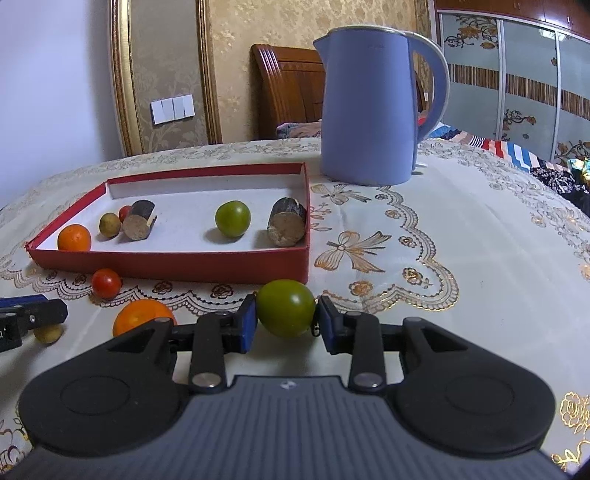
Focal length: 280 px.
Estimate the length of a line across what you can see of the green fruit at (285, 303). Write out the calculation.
Physical size ~ 2.9 cm
Endpoints: (285, 279), (285, 337)
Size in pixels = 337 - 279 = 58 px
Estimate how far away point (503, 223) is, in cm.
26.7
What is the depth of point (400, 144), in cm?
35.6
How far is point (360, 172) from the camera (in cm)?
37.4
